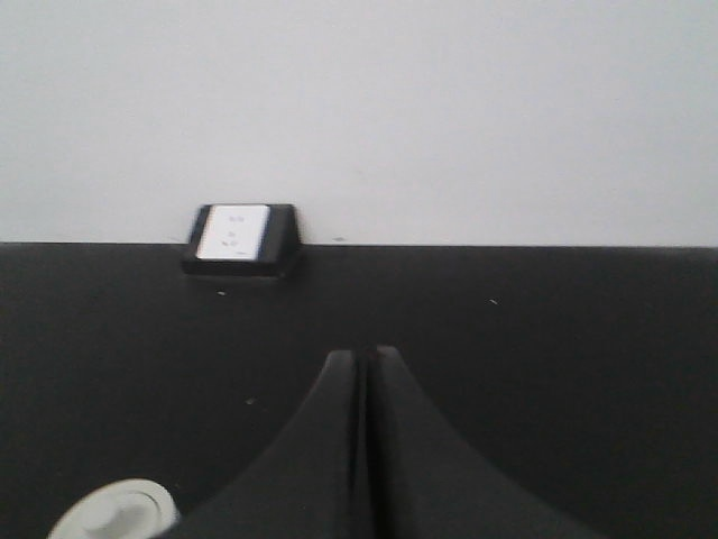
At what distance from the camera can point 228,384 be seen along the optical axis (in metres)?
0.571

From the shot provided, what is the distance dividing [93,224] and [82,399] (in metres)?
0.402

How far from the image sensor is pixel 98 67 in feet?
2.439

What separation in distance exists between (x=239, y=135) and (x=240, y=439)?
40.9 cm

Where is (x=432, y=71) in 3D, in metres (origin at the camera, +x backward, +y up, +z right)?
(-0.636, 0.206, 0.082)

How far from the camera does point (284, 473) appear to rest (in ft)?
0.247

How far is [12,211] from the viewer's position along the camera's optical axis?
929 mm

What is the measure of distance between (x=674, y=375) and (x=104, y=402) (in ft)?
1.788

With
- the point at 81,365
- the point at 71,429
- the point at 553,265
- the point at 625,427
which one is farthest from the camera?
the point at 553,265

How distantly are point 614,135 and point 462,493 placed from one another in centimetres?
63.4

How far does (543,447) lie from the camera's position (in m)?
0.454

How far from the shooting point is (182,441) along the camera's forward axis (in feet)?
1.674

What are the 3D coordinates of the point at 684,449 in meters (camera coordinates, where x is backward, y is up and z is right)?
(-0.436, -0.153, 0.251)

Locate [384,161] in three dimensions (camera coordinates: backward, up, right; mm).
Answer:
(-712, 117, 30)

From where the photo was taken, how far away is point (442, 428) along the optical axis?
88 mm

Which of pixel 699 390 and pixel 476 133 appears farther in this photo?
pixel 476 133

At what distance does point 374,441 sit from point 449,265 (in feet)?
2.058

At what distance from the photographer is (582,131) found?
63.1 cm

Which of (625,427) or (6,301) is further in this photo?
(6,301)

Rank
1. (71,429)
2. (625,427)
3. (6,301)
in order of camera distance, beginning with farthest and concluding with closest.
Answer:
(6,301) → (71,429) → (625,427)

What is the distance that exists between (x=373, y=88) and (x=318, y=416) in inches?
24.24

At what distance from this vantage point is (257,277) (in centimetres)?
74.6

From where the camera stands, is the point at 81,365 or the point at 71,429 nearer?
the point at 71,429
